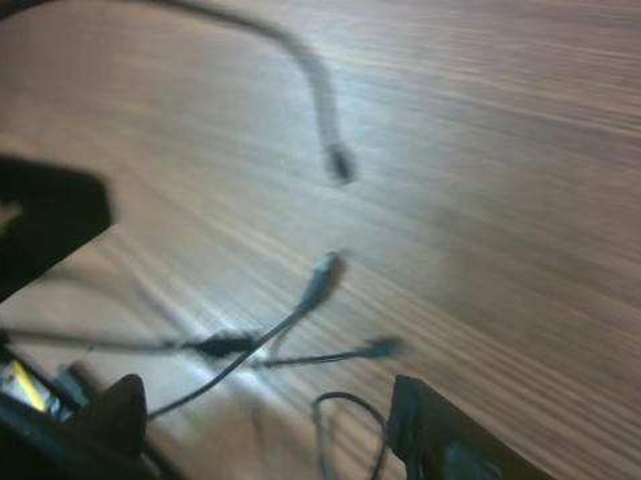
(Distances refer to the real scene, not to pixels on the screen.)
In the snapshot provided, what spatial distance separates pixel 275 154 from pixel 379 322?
0.484 feet

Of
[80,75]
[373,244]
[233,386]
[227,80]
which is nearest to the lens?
[373,244]

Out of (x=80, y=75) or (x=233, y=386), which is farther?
(x=80, y=75)

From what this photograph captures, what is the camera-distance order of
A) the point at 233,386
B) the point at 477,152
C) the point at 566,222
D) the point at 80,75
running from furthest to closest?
the point at 80,75 > the point at 233,386 > the point at 477,152 > the point at 566,222

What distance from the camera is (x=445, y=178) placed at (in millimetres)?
276

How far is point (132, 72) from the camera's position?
41.7 cm

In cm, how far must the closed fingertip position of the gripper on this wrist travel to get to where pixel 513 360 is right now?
19.9

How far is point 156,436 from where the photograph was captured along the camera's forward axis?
0.373m

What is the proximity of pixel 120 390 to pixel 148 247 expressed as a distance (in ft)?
1.104

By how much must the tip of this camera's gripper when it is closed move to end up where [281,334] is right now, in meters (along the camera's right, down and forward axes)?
(-0.019, 0.035, 0.226)

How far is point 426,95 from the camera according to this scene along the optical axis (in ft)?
0.934

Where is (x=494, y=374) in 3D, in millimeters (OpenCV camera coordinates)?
(98, 76, 256)

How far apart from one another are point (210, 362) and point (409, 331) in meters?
0.168

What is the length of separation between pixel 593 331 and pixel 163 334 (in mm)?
315

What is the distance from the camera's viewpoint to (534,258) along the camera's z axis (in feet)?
0.825

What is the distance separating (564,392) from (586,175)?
116mm

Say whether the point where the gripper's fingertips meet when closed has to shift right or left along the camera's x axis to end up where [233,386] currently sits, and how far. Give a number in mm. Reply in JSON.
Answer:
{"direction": "left", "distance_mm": 59}

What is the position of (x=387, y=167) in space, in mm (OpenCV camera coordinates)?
(44, -48, 292)

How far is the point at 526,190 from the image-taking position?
256 millimetres

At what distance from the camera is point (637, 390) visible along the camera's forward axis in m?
0.228

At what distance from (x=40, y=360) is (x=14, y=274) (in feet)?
1.476

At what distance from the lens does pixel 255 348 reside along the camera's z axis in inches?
13.01

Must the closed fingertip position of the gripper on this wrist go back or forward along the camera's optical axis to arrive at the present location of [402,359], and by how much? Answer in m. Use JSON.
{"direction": "forward", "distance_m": 0.186}

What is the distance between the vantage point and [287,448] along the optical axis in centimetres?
31.2

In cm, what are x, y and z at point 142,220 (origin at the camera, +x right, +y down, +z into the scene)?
(-17.0, -1.8, 39.7)

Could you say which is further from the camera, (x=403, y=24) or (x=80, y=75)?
(x=80, y=75)

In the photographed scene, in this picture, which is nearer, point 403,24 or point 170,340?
point 403,24
